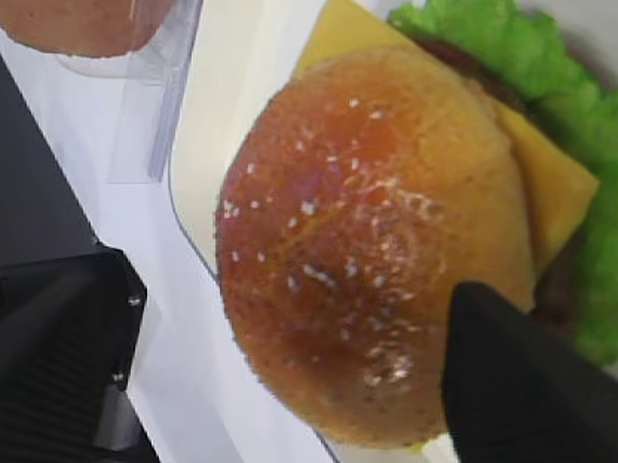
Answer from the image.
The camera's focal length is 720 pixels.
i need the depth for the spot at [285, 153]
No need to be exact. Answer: 16 cm
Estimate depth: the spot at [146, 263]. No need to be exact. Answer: 44 cm
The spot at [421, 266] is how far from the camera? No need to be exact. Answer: 14 cm
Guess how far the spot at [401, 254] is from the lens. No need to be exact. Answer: 14 cm
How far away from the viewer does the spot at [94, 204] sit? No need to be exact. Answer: 51 cm
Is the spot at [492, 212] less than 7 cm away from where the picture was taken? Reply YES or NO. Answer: NO
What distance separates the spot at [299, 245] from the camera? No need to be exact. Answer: 15 cm
